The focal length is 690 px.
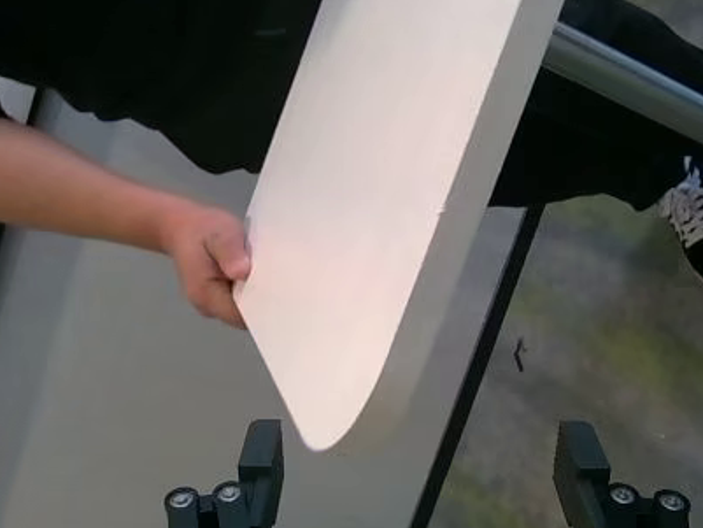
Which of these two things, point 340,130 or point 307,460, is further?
point 307,460

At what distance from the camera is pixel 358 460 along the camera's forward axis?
1.511 meters

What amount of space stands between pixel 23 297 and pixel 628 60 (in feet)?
3.556

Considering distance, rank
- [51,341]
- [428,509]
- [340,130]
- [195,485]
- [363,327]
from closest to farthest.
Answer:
1. [363,327]
2. [340,130]
3. [51,341]
4. [195,485]
5. [428,509]

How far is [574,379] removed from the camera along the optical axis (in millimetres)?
1266

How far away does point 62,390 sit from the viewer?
4.129 ft

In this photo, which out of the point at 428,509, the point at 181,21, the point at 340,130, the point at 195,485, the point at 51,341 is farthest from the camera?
the point at 428,509

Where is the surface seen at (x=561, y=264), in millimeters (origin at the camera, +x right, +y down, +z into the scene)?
(428, 0, 1383)

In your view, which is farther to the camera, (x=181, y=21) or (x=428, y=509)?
(x=428, y=509)

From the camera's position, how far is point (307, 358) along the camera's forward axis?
12.06 inches

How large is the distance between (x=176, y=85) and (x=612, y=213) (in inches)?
35.80

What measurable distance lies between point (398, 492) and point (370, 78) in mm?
1383

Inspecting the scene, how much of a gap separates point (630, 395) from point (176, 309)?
2.691 ft

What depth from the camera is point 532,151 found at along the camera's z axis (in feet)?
2.836

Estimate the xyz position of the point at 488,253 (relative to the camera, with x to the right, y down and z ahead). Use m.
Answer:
(0.299, -0.023, 1.495)

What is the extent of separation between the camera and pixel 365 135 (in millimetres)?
317

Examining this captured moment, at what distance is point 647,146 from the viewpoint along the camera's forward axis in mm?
893

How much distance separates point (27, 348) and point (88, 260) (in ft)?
0.615

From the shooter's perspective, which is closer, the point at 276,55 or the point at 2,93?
the point at 276,55

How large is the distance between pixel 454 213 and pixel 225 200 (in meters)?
1.084

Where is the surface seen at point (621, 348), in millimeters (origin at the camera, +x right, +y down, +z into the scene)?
(470, 146, 1178)

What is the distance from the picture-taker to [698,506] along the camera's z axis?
3.172ft

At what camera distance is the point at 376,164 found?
291 millimetres
